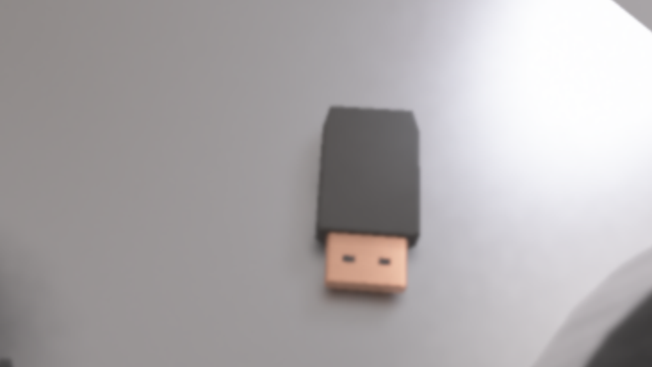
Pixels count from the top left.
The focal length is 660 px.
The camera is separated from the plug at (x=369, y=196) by 15.3 centimetres.
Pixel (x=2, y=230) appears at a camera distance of 15.2 centimetres.
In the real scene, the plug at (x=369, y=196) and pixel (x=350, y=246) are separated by 1.3 centimetres, point to point.
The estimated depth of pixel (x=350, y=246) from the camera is 14.8 centimetres.
